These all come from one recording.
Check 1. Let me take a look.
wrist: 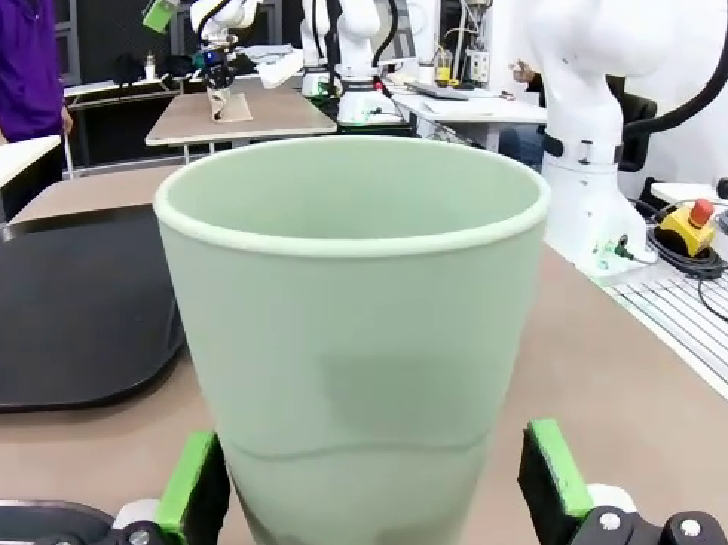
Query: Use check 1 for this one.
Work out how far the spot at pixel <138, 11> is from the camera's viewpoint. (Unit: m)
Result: About 3.789 meters from the camera.
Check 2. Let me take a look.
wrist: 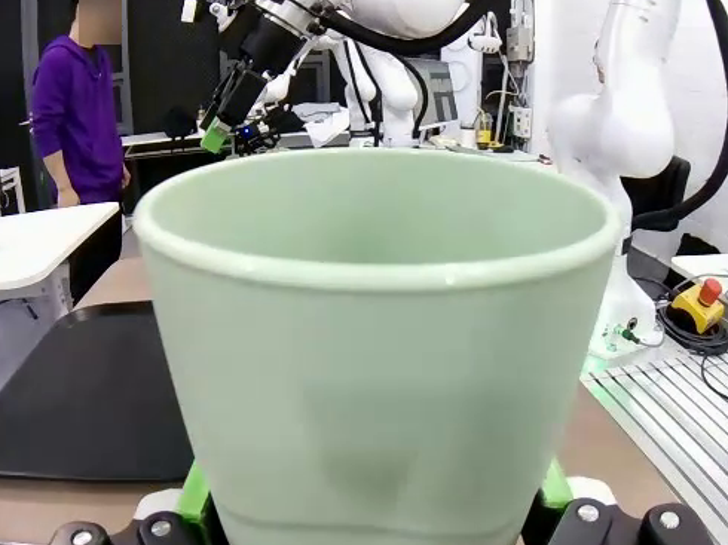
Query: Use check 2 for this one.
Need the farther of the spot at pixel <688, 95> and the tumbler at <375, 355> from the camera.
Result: The spot at pixel <688, 95>, I'd say.
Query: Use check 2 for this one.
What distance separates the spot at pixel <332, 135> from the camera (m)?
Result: 3.618 meters or so.
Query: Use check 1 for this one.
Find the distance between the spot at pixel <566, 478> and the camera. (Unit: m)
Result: Roughly 0.105 meters.
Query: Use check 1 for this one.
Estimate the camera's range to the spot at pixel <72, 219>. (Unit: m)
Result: 0.539 meters.
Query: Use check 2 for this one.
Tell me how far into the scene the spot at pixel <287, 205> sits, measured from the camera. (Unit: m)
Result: Maybe 0.128 meters.
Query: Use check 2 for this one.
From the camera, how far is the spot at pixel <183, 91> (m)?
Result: Its depth is about 4.280 meters.
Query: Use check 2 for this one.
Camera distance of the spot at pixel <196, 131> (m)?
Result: The depth is 3.968 meters.
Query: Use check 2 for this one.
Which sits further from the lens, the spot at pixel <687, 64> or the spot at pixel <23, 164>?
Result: Farther: the spot at pixel <23, 164>
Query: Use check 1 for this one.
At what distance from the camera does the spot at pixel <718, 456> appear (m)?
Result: It's about 0.235 meters away.
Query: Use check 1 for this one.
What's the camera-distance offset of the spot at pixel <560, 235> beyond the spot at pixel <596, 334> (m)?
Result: 0.379 meters behind.
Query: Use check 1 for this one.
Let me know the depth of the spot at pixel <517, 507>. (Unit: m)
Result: The depth is 0.219 meters.
